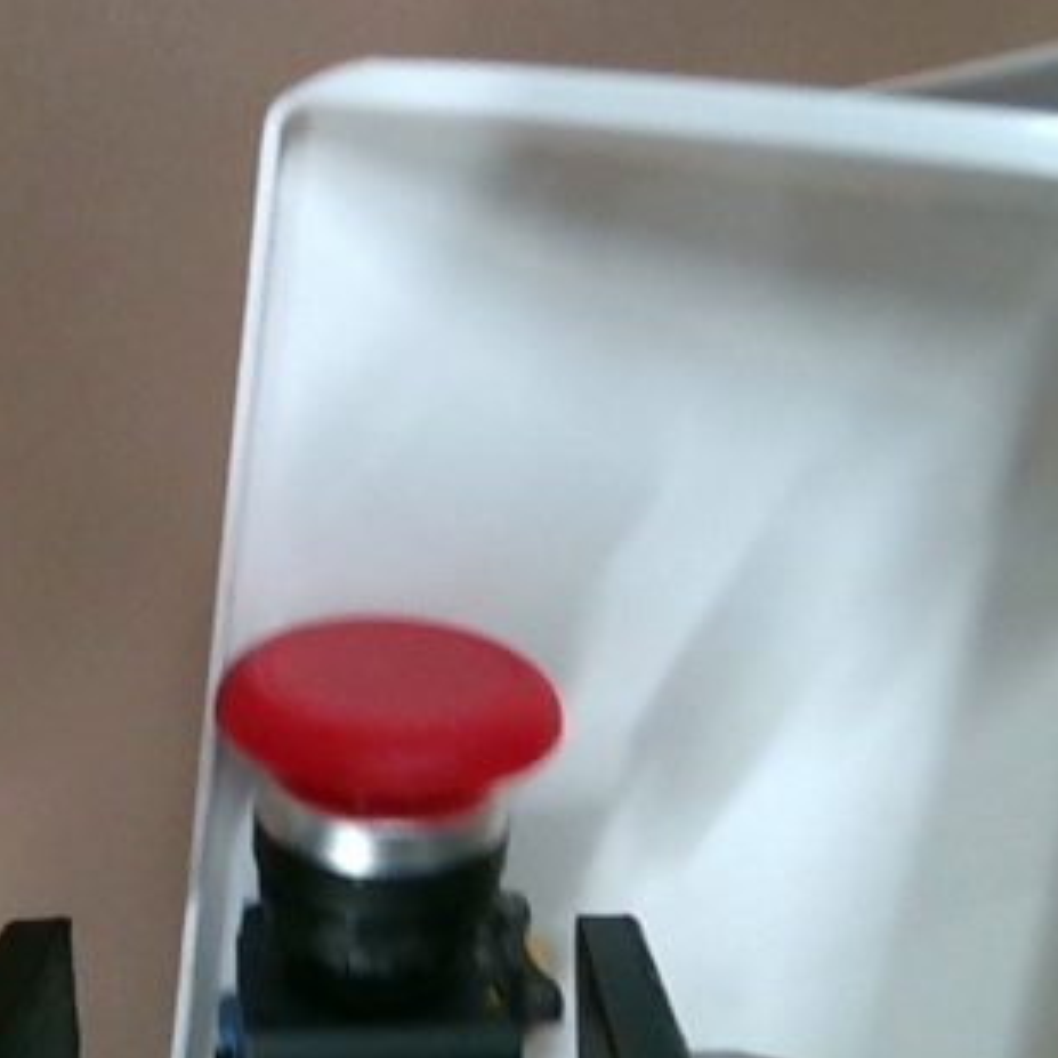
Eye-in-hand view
Next: overall length of the button. Reply in plain English. -> My estimate is 3.6 centimeters.
